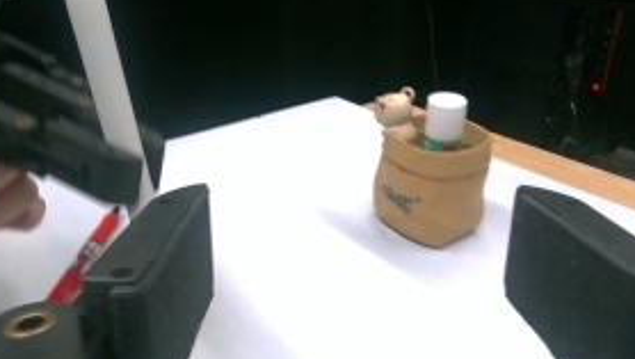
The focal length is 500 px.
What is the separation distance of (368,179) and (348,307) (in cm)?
18.0

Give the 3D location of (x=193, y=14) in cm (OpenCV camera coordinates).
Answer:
(-30.7, -40.5, 122.0)

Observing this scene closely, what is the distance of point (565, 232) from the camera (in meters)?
0.083

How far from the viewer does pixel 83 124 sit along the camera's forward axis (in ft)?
0.741

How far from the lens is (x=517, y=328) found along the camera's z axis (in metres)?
0.292

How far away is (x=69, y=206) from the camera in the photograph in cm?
42.4

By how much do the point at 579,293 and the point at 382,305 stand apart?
0.790ft

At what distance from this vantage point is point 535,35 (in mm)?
1428

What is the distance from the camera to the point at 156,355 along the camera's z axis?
6.7cm

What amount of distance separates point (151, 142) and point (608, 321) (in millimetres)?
177

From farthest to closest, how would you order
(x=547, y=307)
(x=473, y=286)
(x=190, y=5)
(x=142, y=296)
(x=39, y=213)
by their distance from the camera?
(x=190, y=5) → (x=473, y=286) → (x=39, y=213) → (x=547, y=307) → (x=142, y=296)

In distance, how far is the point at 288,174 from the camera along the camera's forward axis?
0.480m

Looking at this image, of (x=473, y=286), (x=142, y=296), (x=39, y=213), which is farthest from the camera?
(x=473, y=286)

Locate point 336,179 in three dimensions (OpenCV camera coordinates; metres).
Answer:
(0.018, 0.000, 0.469)

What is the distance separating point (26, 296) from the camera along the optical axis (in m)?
0.320

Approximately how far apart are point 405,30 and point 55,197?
4.000 feet

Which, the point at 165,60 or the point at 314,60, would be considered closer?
the point at 165,60

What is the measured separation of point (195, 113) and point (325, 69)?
0.425 metres

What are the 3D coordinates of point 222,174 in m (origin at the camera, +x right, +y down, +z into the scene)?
(-0.092, -0.004, 0.480)

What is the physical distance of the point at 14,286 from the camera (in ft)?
1.076

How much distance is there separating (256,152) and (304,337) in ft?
0.909

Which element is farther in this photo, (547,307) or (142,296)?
(547,307)

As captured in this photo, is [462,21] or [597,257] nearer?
[597,257]
